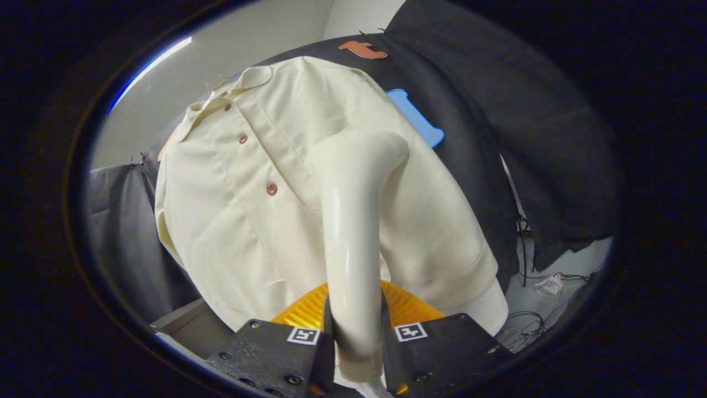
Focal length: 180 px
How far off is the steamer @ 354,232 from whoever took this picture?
That's 10.5 centimetres.
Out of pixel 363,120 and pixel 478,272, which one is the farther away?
Pixel 363,120, I'd say.
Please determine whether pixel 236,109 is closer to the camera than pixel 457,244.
No.
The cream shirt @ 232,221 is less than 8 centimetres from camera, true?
No.
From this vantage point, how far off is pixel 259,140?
About 19.3 centimetres from the camera.
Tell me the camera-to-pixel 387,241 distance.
Estimated at 17.6 centimetres.
